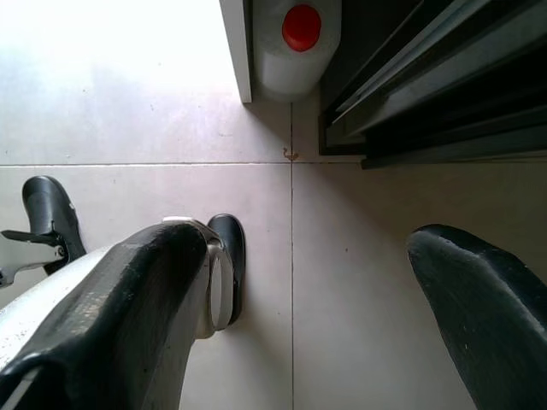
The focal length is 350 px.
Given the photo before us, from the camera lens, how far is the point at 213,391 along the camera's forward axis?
638 millimetres

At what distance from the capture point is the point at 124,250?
72 millimetres

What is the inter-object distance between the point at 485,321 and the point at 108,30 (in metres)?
0.679

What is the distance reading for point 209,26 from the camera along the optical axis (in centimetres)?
58.0

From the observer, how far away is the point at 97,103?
0.589 metres

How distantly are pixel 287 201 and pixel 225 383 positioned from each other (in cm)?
36.0

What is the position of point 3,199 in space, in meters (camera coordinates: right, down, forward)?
(-0.470, -0.005, 0.597)

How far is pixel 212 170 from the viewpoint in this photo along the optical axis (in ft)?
1.986

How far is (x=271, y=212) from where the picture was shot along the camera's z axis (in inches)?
24.20

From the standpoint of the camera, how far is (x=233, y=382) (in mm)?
638

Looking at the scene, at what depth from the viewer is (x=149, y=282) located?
6.7cm

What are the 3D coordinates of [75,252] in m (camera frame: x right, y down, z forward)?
(-0.340, 0.087, 0.589)

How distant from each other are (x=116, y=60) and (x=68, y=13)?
107 mm

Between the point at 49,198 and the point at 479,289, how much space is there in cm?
66.7

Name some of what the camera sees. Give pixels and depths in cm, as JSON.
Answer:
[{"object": "red cap", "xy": [294, 38], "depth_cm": 37.1}]
